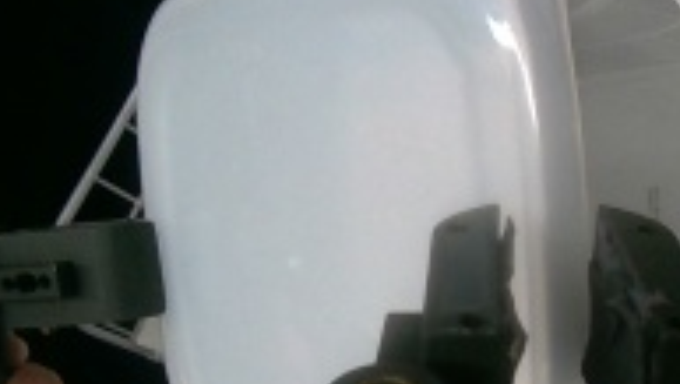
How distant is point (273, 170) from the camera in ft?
0.562

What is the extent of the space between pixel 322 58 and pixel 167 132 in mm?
59

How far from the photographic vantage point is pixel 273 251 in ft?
0.563

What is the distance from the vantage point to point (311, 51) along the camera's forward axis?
15.5 centimetres

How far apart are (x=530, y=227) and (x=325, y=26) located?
0.224 ft

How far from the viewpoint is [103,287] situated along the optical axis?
0.192 m

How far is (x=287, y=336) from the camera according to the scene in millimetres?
166

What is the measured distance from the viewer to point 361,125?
0.474 ft

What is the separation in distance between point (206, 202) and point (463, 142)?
88 millimetres

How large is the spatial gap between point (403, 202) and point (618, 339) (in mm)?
58

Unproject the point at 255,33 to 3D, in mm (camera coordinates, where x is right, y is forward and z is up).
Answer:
(-17, 171, 34)

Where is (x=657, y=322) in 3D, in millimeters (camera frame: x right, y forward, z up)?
(32, 73, -13)

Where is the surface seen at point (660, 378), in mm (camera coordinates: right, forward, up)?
(32, 71, -19)

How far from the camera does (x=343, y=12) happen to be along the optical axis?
141 millimetres

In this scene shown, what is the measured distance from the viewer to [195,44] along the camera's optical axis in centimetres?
18.6

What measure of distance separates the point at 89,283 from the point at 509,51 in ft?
0.430

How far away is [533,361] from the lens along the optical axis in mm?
96
